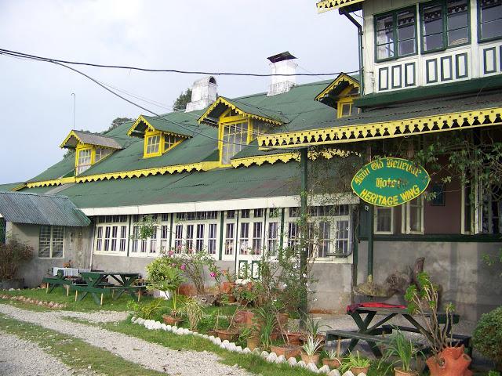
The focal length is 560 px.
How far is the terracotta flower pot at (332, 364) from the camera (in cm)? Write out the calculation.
Edge pixels: (322, 363), (340, 364)
Physical span ≈ 26.1 cm
Span in the image = √((340 − 322)² + (364 − 363)²) = 18 px
Distance = focal length × physical span ÷ span in the image = 560 × 26.1 ÷ 18 = 812.0 cm
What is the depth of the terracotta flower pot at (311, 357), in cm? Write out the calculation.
Edge pixels: (300, 357), (319, 358)
Physical span ≈ 27.0 cm
Span in the image = √((319 − 300)² + (358 − 357)²) = 19 px
Distance = focal length × physical span ÷ span in the image = 560 × 27.0 ÷ 19 = 795.8 cm
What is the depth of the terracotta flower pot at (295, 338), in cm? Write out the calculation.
Edge pixels: (285, 338), (303, 338)
Physical span ≈ 28.5 cm
Span in the image = 303 − 285 = 18 px
Distance = focal length × physical span ÷ span in the image = 560 × 28.5 ÷ 18 = 886.7 cm
